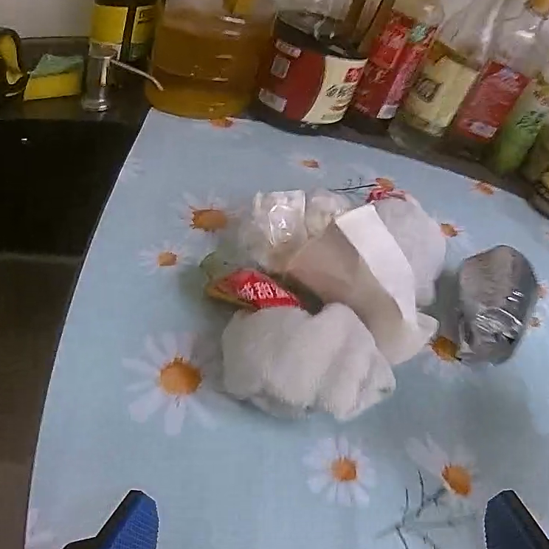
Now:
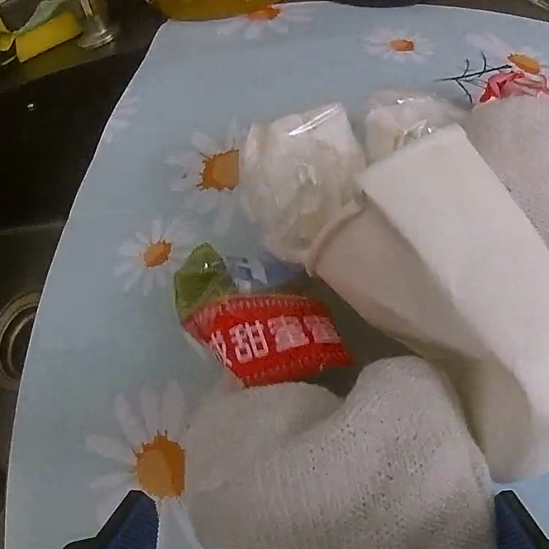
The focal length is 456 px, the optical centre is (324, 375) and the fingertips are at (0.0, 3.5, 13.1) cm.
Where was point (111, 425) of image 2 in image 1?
[141, 352]
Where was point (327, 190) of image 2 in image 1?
[297, 231]
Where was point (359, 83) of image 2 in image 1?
[292, 182]
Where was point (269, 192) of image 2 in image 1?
[264, 228]
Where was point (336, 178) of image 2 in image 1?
[299, 227]
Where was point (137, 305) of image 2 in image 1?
[157, 285]
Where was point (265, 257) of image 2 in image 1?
[252, 263]
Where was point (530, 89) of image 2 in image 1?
[395, 197]
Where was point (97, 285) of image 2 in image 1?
[125, 270]
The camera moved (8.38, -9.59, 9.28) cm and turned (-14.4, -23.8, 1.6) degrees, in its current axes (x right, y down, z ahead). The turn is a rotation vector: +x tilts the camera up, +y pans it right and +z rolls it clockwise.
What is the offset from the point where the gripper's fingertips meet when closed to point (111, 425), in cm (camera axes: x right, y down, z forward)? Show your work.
Same point in image 1: (141, 352)
Lens distortion: noticeable, but triangulation still works here
Without the rotation = (141, 352) rotated by (14.4, 23.8, -1.6) degrees = (335, 240)
Shift in x = 335 - 111 = 224 px
Pixels from centre = 335 - 324 = 11 px
Depth = (focal length × move right - pixels from centre × move ahead) / shift = (456 × 8.38 - 11 × 9.28) / 224 = (3821.28 - 102.08) / 224 = 3719.2 / 224 = 16.6 cm
Right of the camera ≈ -8.5 cm
Down from the camera ≈ 2.0 cm
From the fingertips = (right, down, depth) - fingertips = (-8.5, 2.0, 16.6) - (0.0, 3.5, 13.1) = (-8.5, -1.5, 3.5) cm
If I closed now, would that point be between the fingertips? no
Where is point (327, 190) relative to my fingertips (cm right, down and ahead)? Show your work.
Same point in image 1: (297, 231)
Lens distortion: small
Without the rotation = (297, 231) rotated by (14.4, 23.8, -1.6) degrees = (497, 72)
Shift in x = 497 - 327 = 170 px
Pixels from centre = 497 - 324 = 173 px
Depth = (focal length × move right - pixels from centre × move ahead) / shift = (456 × 8.38 - 173 × 9.28) / 170 = (3821.28 - 1605.44) / 170 = 2215.84 / 170 = 13.0 cm
Right of the camera ≈ 0.1 cm
Down from the camera ≈ -5.6 cm
From the fingertips = (right, down, depth) - fingertips = (0.1, -5.6, 13.0) - (0.0, 3.5, 13.1) = (0.1, -9.1, -0.1) cm
If I closed now, would that point be between the fingertips? no
